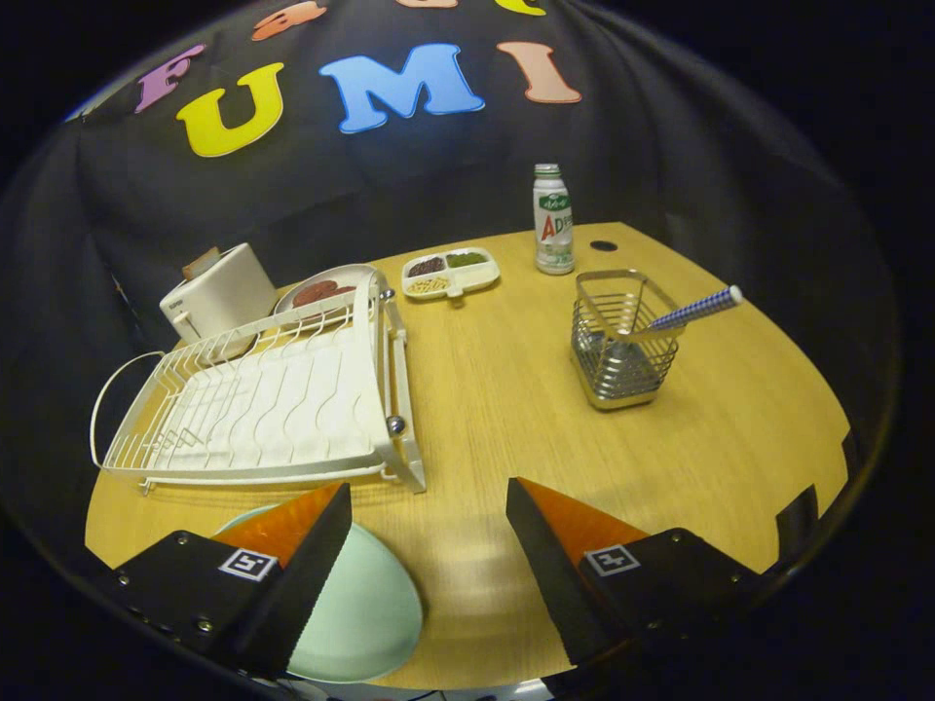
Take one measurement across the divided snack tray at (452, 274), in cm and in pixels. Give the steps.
Actual size ≈ 15.6 cm
Edges: (402, 283), (498, 265)
Apparent size = sqrt((498 - 402)^2 + (283 - 265)^2) = 98 px
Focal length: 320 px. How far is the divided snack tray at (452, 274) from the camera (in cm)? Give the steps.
Depth = focal length * actual size / apparent size = 320 * 15.6 / 98 = 50.9 cm
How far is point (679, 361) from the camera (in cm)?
25.0
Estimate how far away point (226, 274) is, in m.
0.440
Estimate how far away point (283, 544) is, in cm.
7.8
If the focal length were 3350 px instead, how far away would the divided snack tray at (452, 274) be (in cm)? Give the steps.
Depth = focal length * actual size / apparent size = 3350 * 15.6 / 98 = 533.3 cm
